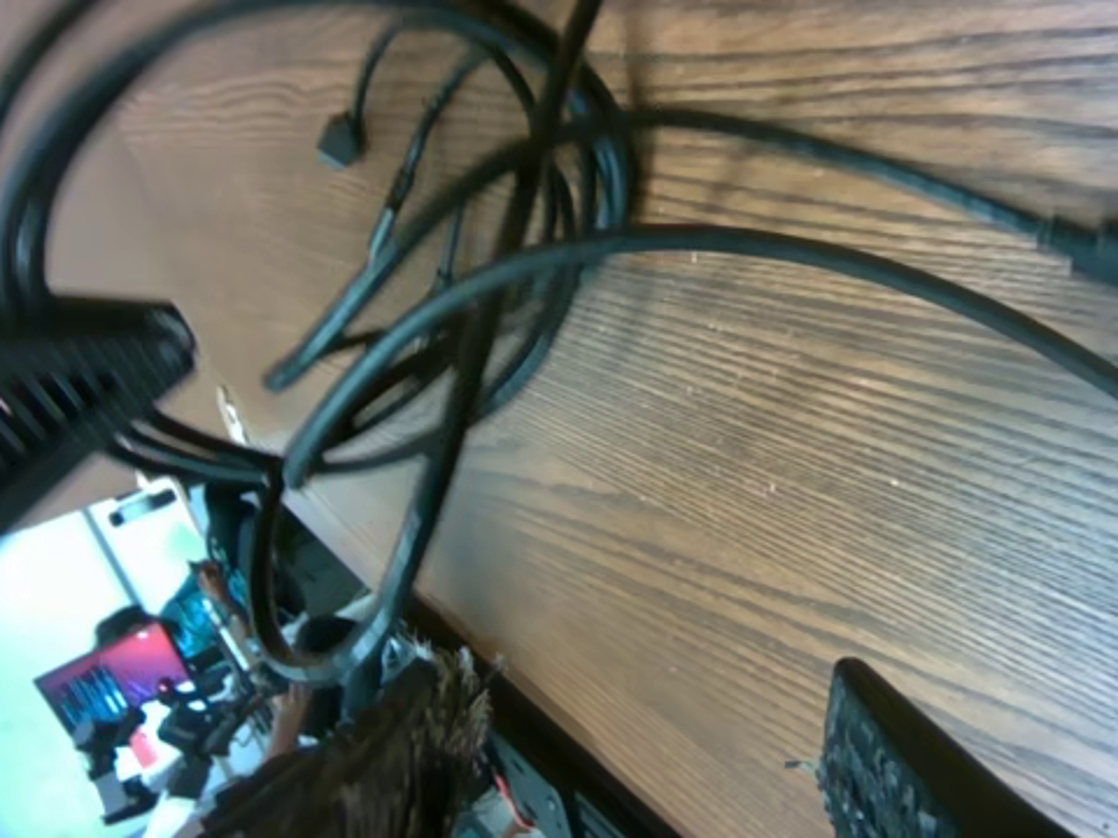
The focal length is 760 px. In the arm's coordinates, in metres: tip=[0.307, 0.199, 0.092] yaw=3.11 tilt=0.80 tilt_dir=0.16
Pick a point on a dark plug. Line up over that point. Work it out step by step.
Dark plug: at (341, 147)
Going straight down, the gripper lands at: (1010, 402)
Error right in the image ≈ -0.309 m
Error up in the image ≈ 0.000 m
Image right, in the arm's axes = (cos(yaw), sin(yaw)) = (cos(3.11), sin(3.11)) = (-1.000, 0.032)
Image up, in the arm's axes = (-sin(yaw), cos(yaw)) = (-0.032, -1.000)
Move = error right × image right + error up × image up = -0.309 × (-1.000, 0.032) + 0.000 × (-0.032, -1.000) = (0.309, -0.010) m
Goal = tip + move = (0.307, 0.199) + (0.309, -0.010) = (0.616, 0.189) m
Length of the move = √(0.309² + (-0.010)²) = 0.309 m
Lined up to begin with (within 0.02 m)? 0.309 ≥ 0.02, so no
